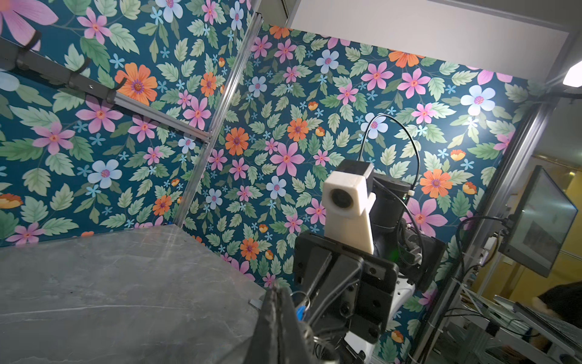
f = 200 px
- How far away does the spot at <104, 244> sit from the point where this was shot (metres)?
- 0.608 m
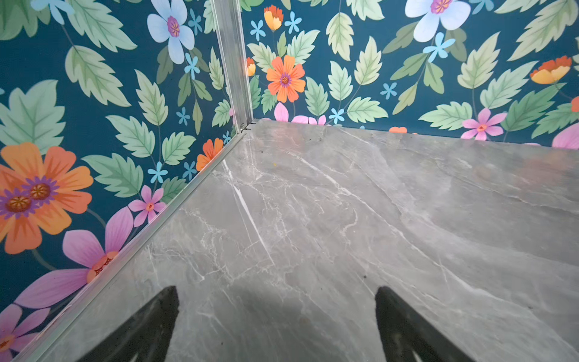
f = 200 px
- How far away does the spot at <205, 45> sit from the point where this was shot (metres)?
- 0.381 m
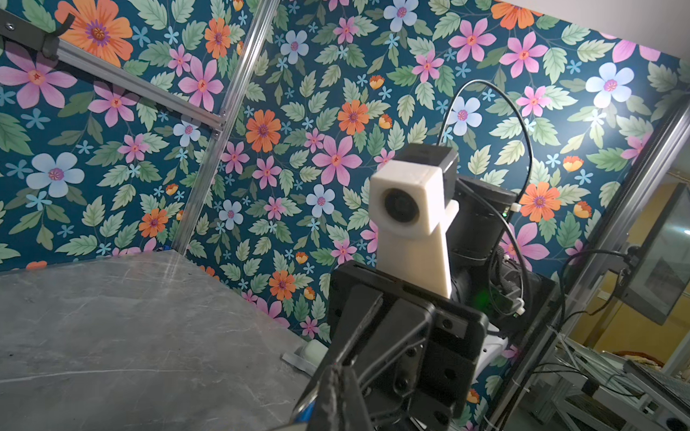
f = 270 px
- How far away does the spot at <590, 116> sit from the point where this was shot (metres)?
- 0.628 m
